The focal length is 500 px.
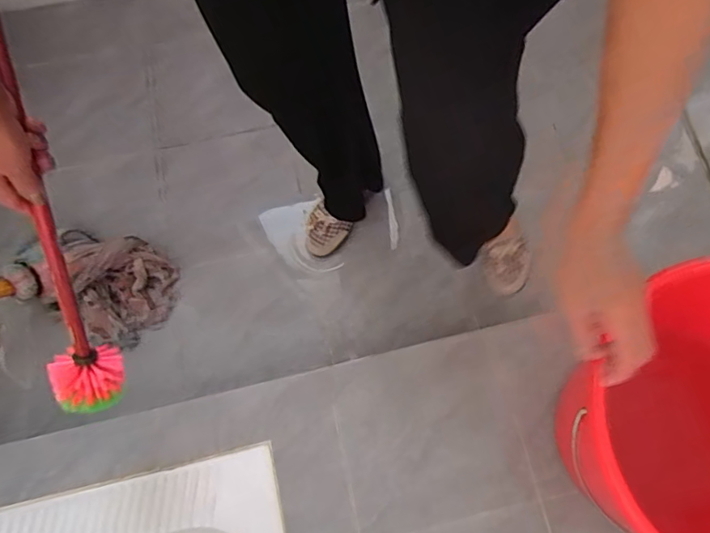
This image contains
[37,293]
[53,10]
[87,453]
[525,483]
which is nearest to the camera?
[525,483]

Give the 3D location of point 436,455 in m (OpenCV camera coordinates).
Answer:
(0.141, 0.322, 0.813)

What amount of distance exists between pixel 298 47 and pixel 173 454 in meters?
0.690

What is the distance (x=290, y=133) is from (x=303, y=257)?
0.340 metres

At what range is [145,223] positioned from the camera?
3.843ft

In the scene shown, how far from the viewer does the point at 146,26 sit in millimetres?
1267

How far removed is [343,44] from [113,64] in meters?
0.715

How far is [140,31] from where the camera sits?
4.149ft

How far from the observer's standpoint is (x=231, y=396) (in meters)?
0.916

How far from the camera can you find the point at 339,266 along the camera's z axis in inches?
43.53

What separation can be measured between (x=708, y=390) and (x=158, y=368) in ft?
3.375

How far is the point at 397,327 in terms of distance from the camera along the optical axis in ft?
3.388

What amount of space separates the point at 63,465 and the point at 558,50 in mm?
1313

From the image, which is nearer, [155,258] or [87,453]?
[87,453]

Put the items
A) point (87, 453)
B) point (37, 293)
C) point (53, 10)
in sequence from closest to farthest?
point (87, 453), point (37, 293), point (53, 10)

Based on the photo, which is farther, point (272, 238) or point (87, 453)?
point (272, 238)

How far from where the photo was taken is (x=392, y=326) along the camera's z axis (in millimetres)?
1036

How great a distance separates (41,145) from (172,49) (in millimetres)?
747

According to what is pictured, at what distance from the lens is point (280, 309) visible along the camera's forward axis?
1.127 m

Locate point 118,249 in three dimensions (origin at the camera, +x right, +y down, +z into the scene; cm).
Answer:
(-47.2, -2.6, 112.8)

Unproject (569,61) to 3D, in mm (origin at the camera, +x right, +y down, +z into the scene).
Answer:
(508, -474, 1148)

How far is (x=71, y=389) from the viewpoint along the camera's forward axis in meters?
0.725

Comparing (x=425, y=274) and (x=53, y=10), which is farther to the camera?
(x=53, y=10)
